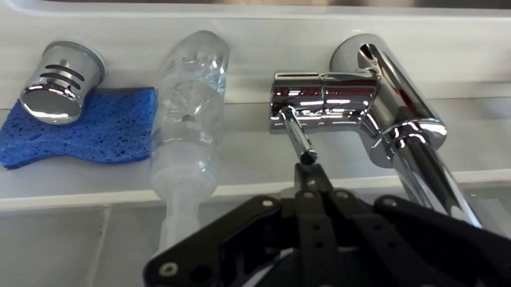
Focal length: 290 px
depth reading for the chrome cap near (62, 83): 20.8 cm
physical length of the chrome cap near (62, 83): 6.9 cm
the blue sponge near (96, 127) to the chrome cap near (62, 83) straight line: 4.1 cm
